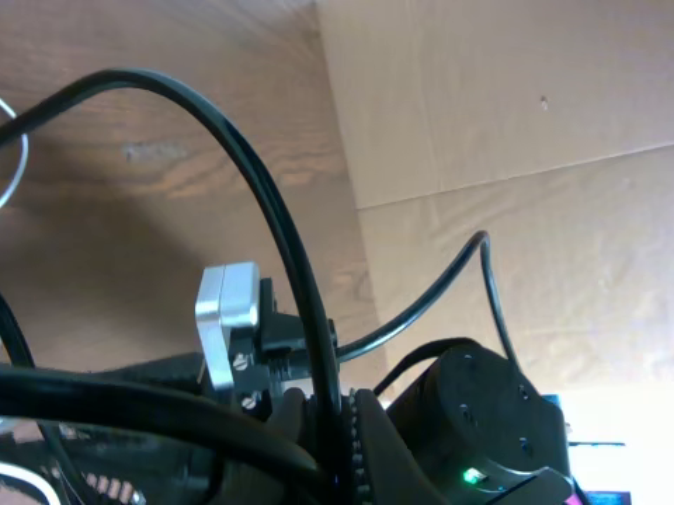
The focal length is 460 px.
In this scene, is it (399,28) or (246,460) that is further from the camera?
(399,28)

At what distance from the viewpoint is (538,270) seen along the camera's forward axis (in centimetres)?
81.7

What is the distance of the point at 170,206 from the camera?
1.481 feet

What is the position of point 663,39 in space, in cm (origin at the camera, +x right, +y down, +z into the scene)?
(50.3, -32.8, 70.2)

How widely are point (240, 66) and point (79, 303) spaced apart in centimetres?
38.9

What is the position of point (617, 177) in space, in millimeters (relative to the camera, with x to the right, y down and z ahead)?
(462, -124, 753)

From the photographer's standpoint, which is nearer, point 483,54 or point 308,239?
point 308,239

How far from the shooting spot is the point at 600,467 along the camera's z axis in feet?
8.170

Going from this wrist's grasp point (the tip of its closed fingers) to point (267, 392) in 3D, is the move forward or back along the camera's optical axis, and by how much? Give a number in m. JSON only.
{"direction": "forward", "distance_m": 0.084}

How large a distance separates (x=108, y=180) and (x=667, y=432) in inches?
117.42

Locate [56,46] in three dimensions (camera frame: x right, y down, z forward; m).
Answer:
(-0.227, -0.166, 0.363)

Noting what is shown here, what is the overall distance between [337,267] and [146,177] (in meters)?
0.416

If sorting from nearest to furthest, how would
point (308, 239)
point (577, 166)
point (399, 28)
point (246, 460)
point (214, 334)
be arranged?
point (246, 460), point (214, 334), point (308, 239), point (577, 166), point (399, 28)

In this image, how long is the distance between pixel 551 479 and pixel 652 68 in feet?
2.537

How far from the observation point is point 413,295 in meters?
0.903

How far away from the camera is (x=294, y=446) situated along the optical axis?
6.8 centimetres

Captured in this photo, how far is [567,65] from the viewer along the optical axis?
0.749 m

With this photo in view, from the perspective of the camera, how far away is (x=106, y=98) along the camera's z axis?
0.399 meters

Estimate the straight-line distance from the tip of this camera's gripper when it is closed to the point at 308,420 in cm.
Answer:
1.3

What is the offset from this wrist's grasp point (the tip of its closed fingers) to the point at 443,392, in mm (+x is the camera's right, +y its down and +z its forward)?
(44, 21, 85)

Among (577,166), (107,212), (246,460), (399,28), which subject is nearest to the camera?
(246,460)

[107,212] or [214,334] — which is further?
[107,212]

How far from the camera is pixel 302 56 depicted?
0.781 m

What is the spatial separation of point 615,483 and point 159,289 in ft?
9.569

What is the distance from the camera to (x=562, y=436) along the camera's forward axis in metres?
0.193

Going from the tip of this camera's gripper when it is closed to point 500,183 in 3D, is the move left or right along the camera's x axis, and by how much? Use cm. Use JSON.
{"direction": "right", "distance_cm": 29.3}

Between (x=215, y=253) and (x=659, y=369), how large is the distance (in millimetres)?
763
